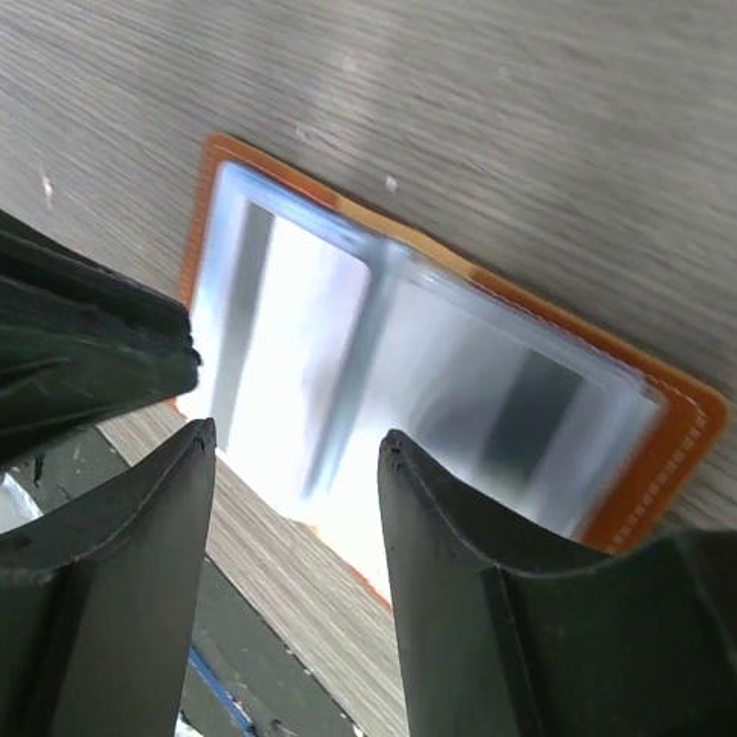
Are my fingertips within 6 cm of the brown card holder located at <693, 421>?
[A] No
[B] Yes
A
